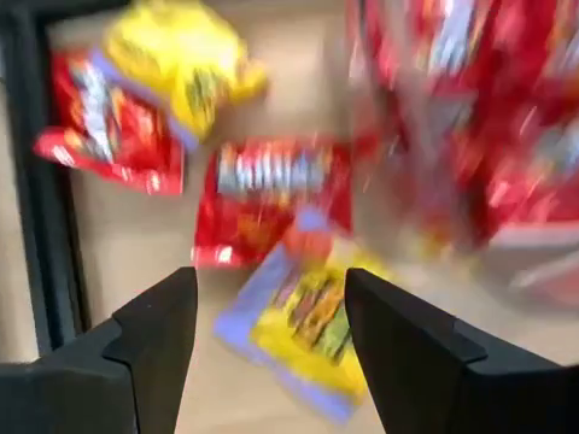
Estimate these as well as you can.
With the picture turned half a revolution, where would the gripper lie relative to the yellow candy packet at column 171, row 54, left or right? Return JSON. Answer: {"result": "left"}
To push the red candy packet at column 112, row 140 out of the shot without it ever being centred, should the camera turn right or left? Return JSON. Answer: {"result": "right"}
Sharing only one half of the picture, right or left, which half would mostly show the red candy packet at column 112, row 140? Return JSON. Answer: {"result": "left"}
